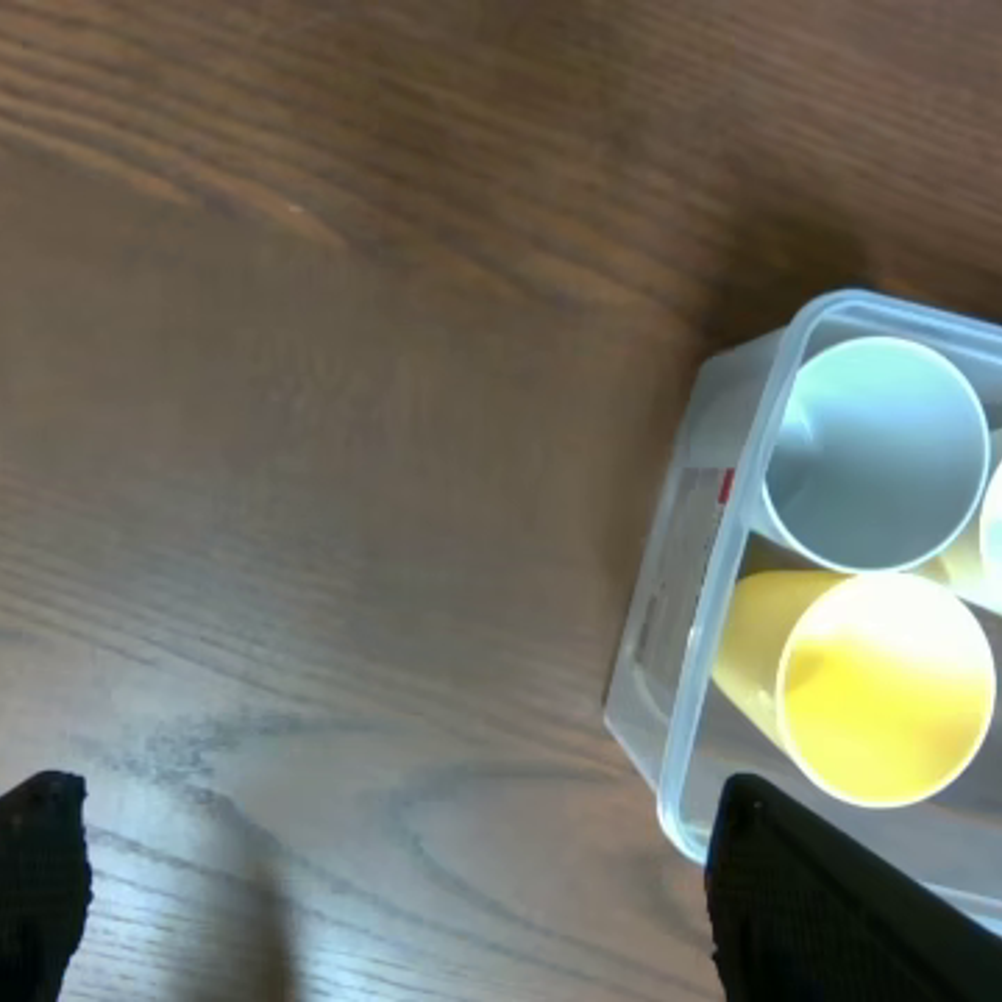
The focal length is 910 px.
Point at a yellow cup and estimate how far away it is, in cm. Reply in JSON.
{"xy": [858, 669], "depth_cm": 32.2}
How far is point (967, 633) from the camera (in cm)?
29.4
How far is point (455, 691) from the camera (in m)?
0.37
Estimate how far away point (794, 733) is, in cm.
30.7
